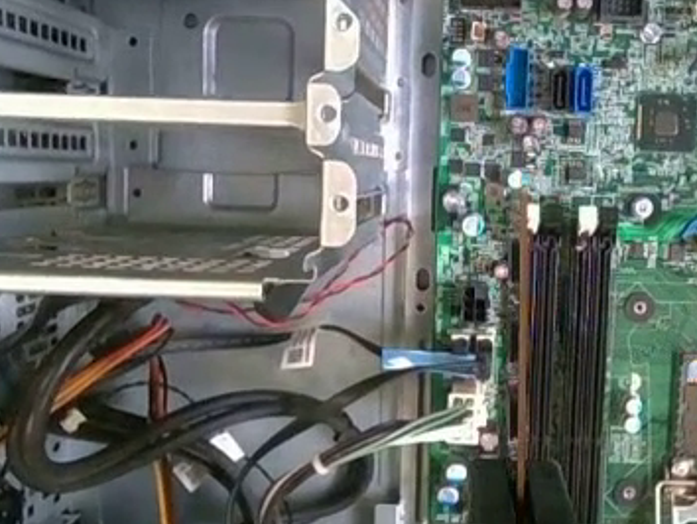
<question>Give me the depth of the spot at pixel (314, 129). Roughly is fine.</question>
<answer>157 mm</answer>
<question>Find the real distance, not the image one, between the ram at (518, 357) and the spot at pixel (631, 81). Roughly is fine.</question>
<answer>113 mm</answer>
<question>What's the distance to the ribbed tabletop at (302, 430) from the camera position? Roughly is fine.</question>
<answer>ribbed tabletop not visible</answer>
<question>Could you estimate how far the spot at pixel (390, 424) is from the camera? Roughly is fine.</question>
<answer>264 mm</answer>
